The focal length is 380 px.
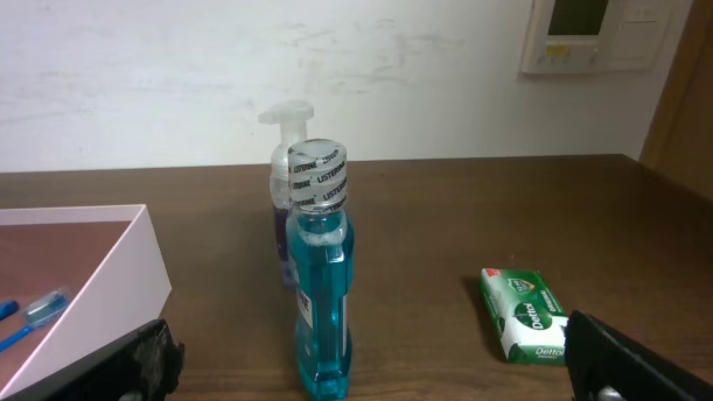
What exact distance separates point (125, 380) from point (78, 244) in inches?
12.24

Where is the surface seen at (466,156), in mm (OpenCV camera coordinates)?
(192, -77, 666)

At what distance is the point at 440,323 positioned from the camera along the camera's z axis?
1.066 ft

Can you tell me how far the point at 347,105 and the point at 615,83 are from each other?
0.45 meters

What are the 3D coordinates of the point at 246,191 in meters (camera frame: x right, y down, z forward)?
(-0.157, -0.013, 0.540)

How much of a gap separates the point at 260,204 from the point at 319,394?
11.82 inches

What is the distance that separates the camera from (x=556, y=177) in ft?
1.96

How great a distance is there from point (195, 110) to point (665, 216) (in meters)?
0.68

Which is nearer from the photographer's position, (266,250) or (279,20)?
(266,250)

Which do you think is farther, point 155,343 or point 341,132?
point 341,132

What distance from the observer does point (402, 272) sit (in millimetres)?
384

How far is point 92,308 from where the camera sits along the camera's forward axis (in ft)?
0.76

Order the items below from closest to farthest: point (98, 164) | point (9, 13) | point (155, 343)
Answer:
point (155, 343), point (9, 13), point (98, 164)

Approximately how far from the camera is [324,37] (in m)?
0.55

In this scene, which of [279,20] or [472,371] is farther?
[279,20]

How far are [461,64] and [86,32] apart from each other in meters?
0.54

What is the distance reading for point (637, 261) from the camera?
1.342ft

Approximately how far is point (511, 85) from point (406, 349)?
19.14 inches

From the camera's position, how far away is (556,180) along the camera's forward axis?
0.59m

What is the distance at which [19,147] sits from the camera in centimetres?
57.2

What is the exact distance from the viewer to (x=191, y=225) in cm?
45.9

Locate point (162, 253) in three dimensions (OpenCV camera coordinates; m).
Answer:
(-0.210, 0.058, 0.408)

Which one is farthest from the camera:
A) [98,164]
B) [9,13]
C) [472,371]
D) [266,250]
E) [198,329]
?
[98,164]
